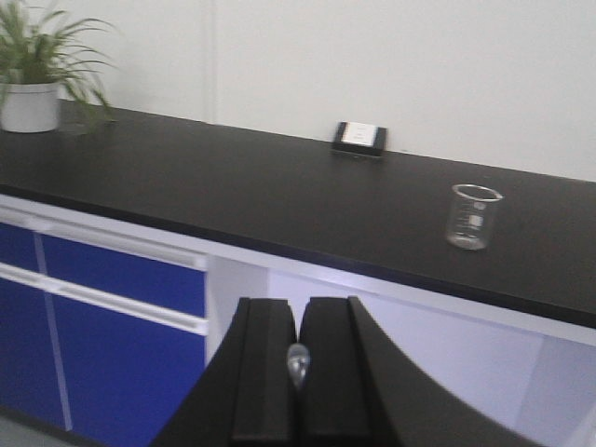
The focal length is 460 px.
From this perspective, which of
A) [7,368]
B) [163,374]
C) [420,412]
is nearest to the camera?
[420,412]

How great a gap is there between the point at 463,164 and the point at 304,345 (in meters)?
1.27

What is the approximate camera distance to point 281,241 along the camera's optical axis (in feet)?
2.47

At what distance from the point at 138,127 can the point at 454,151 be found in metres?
0.93

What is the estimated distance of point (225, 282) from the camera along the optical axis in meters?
0.88

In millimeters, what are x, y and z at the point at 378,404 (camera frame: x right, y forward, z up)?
(13, 76, -32)

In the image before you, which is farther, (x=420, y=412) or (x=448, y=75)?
(x=448, y=75)

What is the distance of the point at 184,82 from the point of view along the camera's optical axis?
58.22 inches

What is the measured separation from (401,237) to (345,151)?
1.817 feet

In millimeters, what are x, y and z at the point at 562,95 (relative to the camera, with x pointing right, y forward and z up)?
(683, 1192, 293)

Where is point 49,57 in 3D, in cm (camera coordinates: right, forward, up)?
(-64.8, 120.8, 39.8)

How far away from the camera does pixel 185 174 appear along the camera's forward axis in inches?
40.24

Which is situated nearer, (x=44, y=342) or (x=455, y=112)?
(x=44, y=342)

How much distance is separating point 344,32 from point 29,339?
1120 mm

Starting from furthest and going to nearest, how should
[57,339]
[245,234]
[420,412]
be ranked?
[57,339] → [245,234] → [420,412]

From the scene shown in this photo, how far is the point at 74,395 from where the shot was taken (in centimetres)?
109.6

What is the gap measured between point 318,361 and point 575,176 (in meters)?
1.39

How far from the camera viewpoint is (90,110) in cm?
139.7

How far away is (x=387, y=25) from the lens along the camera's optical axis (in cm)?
125.2

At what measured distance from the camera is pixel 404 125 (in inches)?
52.57

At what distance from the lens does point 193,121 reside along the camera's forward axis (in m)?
1.51

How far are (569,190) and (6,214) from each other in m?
1.28

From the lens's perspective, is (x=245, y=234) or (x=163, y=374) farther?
(x=163, y=374)
